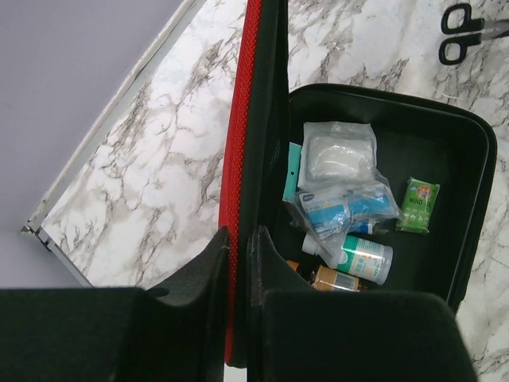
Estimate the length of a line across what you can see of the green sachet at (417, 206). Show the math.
Physical size: about 6.1 cm
Edge pixels: (411, 231), (424, 181)
Size in pixels = sqrt((424 - 411)^2 + (231 - 181)^2) = 52 px
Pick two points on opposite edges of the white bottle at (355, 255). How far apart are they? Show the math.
Physical size: about 9.9 cm
Edge pixels: (305, 239), (390, 267)
Size in pixels = sqrt((390 - 305)^2 + (267 - 239)^2) = 89 px
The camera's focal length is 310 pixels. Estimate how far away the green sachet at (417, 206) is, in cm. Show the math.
Depth = focal length * physical size / size in pixels = 310 * 6.1 / 52 = 36.4 cm
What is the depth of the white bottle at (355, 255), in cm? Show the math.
Depth = focal length * physical size / size in pixels = 310 * 9.9 / 89 = 34.5 cm
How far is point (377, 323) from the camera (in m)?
0.03
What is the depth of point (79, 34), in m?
0.44
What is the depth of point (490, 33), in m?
0.40
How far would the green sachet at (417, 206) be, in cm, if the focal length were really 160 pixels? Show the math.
Depth = focal length * physical size / size in pixels = 160 * 6.1 / 52 = 18.8 cm
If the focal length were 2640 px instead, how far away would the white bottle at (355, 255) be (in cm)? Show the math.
Depth = focal length * physical size / size in pixels = 2640 * 9.9 / 89 = 293.7 cm
